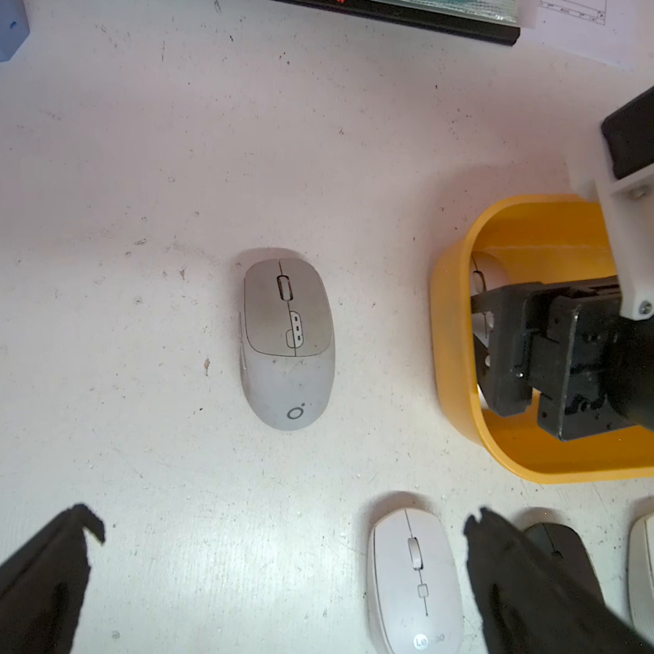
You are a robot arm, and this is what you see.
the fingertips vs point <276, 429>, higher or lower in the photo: lower
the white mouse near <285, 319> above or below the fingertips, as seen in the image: above
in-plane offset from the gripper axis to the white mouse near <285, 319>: right by 6 millimeters, down by 37 millimeters
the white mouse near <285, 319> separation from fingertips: 170 millimeters
